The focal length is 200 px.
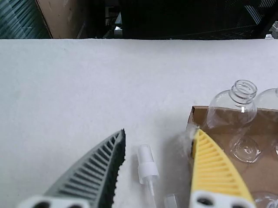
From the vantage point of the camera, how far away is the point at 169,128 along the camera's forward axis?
0.258 m

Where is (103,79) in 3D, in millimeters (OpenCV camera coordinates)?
(-49, -35, 307)

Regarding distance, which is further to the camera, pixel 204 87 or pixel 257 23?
pixel 257 23

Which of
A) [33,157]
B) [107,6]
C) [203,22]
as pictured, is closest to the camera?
[33,157]

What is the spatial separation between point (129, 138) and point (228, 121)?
11.9 centimetres

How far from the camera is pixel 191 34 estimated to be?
0.563m

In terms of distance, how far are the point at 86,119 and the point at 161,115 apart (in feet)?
0.332

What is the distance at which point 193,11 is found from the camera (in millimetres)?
511

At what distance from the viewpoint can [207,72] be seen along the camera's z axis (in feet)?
1.050

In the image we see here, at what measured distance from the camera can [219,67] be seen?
0.327 m

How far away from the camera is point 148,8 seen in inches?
19.93

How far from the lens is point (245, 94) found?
15.7 cm

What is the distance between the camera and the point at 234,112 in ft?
0.549

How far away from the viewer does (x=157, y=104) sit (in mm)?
281

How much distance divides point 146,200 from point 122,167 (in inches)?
1.66

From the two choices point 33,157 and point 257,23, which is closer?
point 33,157

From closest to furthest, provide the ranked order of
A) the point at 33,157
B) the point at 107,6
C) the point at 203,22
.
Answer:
the point at 33,157 < the point at 203,22 < the point at 107,6

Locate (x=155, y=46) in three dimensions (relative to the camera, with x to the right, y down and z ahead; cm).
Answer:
(3.8, -9.9, 35.5)

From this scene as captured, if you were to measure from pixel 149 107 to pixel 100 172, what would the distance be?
19.0 cm

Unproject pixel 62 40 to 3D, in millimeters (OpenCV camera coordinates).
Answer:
(-132, -113, 361)

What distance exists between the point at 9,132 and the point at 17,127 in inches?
0.41

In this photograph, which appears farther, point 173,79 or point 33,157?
point 173,79

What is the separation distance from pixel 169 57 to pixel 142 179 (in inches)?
8.41
